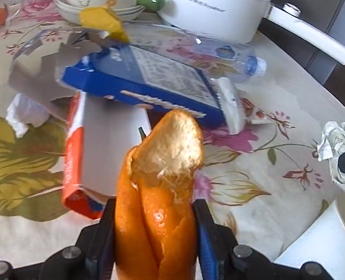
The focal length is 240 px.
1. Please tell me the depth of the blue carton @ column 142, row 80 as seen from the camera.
20.1 cm
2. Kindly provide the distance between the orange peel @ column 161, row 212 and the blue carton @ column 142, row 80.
13.4 cm
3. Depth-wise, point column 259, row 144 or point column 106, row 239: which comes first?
Point column 106, row 239
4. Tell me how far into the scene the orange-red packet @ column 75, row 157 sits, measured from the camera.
15.0 cm
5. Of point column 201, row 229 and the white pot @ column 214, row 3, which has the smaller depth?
Point column 201, row 229
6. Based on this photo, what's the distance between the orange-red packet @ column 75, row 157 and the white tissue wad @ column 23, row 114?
9.5 cm
